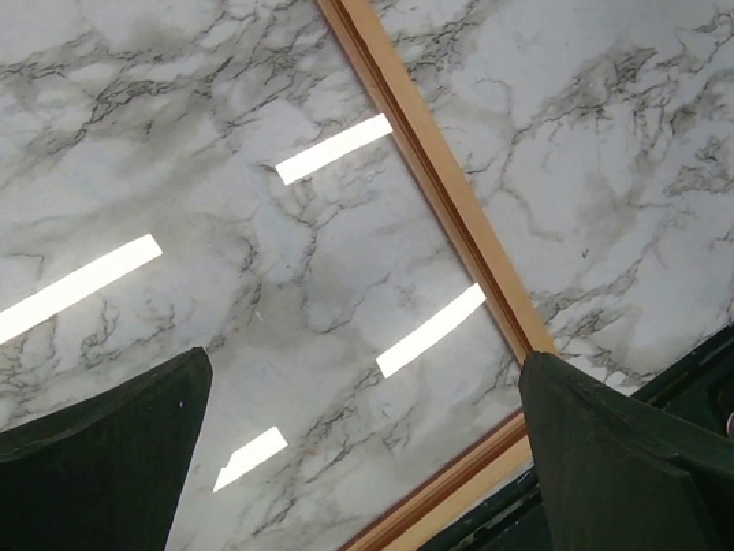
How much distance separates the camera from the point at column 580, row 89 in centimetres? approx. 35.5 centimeters
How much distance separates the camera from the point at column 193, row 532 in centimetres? approx. 28.7 centimeters
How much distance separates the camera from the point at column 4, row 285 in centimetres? approx. 26.6 centimeters
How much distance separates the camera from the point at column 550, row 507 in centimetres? approx. 12.1 centimeters
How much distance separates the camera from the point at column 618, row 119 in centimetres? approx. 36.4 centimeters
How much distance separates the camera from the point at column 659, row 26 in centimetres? approx. 37.3 centimeters
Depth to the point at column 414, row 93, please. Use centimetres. approx. 30.4 centimeters
